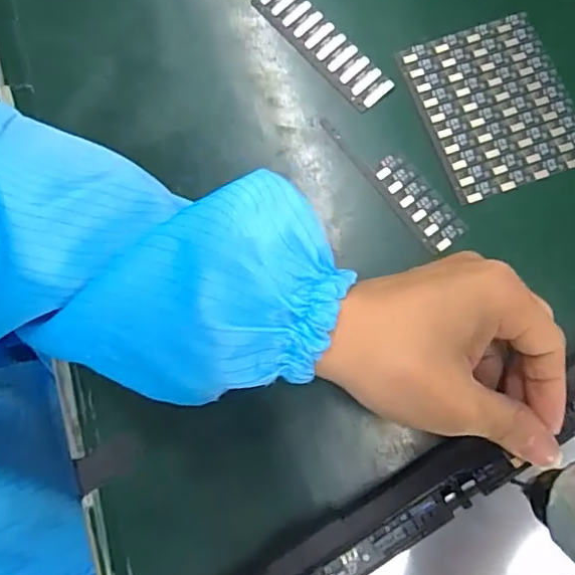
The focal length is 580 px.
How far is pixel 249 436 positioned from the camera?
0.30 meters

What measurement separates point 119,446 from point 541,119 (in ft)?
0.92

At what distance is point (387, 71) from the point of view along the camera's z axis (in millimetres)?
319

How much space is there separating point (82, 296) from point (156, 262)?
1.47 inches

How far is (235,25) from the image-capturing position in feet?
1.10

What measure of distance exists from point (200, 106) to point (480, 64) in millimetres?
161

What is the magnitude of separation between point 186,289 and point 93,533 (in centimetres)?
14.2

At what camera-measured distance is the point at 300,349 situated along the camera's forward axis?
225 millimetres

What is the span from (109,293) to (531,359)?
176mm

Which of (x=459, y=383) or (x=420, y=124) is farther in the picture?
(x=420, y=124)

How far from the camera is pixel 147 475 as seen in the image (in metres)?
0.29

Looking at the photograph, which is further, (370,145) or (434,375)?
(370,145)

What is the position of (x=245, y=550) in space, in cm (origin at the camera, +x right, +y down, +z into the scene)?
(-1.8, 11.9, 27.7)

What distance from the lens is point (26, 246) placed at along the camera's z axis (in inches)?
9.44

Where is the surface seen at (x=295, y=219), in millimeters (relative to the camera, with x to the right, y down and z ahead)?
(3, -29, 247)

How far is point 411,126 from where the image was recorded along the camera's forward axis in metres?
0.31

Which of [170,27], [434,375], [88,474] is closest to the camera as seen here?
[434,375]

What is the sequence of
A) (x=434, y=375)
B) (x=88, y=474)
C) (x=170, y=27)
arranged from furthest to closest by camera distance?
(x=170, y=27)
(x=88, y=474)
(x=434, y=375)

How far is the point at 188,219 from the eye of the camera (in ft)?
0.74

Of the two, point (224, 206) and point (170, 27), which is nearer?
point (224, 206)

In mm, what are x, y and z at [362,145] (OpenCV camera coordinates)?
(42, -79, 315)

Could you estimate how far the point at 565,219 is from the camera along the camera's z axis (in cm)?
30.7

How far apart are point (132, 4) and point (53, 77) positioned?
0.07 m
